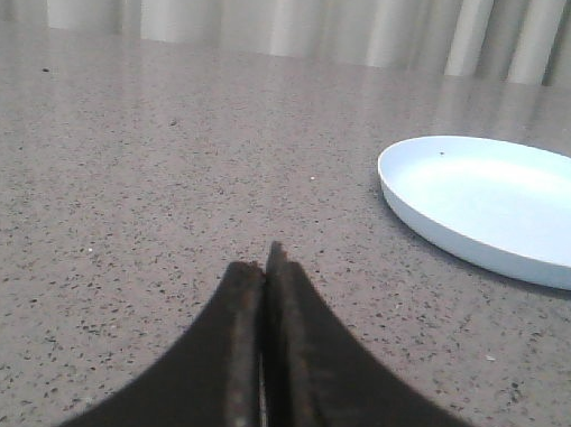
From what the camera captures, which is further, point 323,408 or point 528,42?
point 528,42

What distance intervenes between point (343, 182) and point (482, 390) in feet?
0.616

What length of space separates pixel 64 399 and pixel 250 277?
4.65 inches

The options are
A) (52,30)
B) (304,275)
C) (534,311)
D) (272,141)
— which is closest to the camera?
(304,275)

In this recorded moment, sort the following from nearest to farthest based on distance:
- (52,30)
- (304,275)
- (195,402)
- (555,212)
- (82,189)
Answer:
(195,402)
(304,275)
(82,189)
(555,212)
(52,30)

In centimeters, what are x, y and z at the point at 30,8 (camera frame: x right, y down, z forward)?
(-34.3, -27.7, 71.9)

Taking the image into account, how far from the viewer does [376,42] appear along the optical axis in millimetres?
726

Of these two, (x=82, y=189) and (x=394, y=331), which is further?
(x=82, y=189)

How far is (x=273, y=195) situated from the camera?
0.352 metres

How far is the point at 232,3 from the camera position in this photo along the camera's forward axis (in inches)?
28.56

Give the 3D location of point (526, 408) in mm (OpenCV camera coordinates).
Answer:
(91, 73, 219)

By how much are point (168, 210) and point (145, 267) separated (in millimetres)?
58

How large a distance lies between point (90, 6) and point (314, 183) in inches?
19.90

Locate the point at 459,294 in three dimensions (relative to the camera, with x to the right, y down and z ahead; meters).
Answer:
(0.086, 0.040, 0.281)

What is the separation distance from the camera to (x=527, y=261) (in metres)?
0.281

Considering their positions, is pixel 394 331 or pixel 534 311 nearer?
pixel 394 331

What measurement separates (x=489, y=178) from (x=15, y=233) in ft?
1.073

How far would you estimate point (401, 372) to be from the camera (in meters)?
0.226

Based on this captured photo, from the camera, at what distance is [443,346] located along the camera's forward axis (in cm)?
24.4

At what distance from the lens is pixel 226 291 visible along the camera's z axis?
105 mm

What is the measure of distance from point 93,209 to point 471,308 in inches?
8.11

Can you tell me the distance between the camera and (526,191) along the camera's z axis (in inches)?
16.16

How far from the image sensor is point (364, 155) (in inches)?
17.26
